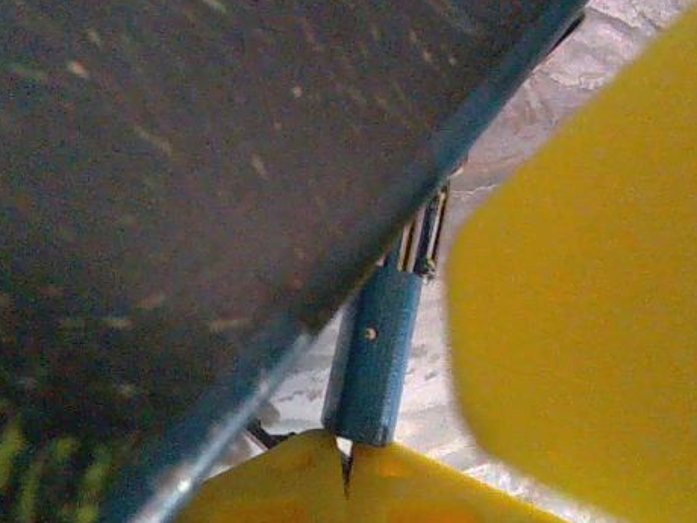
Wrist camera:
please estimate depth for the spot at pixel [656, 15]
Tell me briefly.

Estimated at 23.3 cm.

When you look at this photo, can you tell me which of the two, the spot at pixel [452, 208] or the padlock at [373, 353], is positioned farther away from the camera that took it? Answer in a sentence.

The spot at pixel [452, 208] is the farther one.

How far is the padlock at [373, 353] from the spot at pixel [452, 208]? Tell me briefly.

Around 7.3 cm.

